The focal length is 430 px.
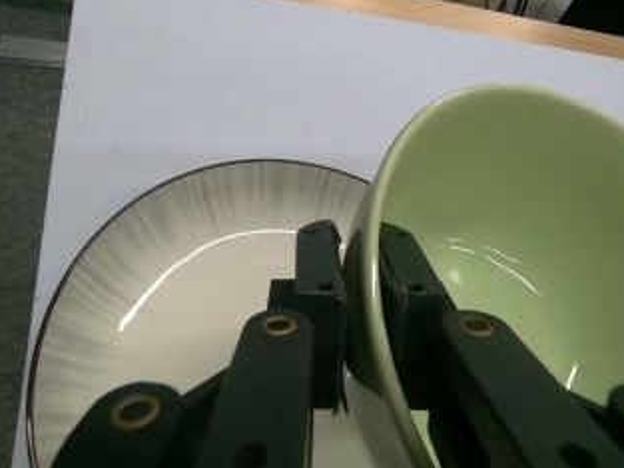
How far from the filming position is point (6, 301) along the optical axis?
705 mm

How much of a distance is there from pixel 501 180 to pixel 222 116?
0.159 metres

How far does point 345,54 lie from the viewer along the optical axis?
32.4 centimetres

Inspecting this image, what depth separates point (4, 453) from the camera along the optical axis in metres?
0.602

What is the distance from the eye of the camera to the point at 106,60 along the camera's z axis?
0.249m

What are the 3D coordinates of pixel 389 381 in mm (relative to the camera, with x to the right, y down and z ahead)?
(13, 25, 73)

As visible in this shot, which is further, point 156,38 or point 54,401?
point 156,38

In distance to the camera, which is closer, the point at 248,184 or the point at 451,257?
the point at 451,257

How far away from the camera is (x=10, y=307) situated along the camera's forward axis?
2.300ft

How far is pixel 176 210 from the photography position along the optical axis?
0.182m

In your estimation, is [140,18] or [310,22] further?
[310,22]

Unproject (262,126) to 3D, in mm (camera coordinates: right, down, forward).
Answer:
(-30, -64, 256)

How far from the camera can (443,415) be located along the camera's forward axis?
0.072 m

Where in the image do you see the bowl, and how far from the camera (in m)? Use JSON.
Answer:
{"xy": [563, 253], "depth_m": 0.165}

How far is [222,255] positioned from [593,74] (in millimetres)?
438

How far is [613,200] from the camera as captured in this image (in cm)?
14.8

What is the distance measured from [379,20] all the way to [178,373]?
33.0cm

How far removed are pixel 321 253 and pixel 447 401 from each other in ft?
0.121

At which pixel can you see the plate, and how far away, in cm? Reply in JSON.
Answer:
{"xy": [172, 263], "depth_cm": 18.2}
